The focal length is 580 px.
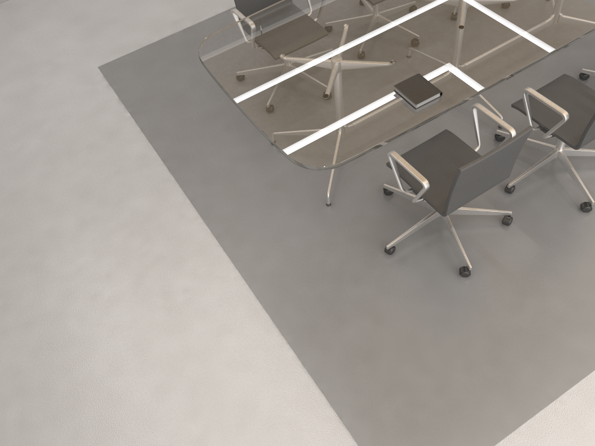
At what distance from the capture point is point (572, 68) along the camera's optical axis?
157 inches

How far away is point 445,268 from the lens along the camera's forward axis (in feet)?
10.3

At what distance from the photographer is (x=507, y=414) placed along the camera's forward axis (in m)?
2.64

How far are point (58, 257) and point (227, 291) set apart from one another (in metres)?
1.08

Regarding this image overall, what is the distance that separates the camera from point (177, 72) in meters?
4.41

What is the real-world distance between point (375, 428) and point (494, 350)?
0.69 metres

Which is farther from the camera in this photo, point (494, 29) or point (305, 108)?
point (494, 29)

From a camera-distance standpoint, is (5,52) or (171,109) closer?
(171,109)

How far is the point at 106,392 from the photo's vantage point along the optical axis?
2899 mm

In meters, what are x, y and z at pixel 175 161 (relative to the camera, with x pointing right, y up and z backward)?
(-0.80, 0.41, -3.83)

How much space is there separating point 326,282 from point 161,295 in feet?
2.99

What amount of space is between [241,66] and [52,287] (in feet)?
5.41

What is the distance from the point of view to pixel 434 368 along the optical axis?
2801mm

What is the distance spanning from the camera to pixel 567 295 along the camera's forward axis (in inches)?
117

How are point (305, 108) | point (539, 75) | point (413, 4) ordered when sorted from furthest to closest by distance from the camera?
point (539, 75), point (413, 4), point (305, 108)

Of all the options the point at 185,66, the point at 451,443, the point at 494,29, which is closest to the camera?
the point at 451,443

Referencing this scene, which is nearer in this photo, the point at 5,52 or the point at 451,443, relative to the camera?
the point at 451,443

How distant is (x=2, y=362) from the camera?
3058mm

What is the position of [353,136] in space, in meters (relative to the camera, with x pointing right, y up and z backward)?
(0.27, 0.41, -2.79)

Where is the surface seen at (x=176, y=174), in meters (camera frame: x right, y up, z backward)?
(-0.78, 0.31, -3.76)

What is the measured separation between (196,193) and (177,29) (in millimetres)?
1836

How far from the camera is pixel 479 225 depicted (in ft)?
10.7

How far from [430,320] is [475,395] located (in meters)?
0.42
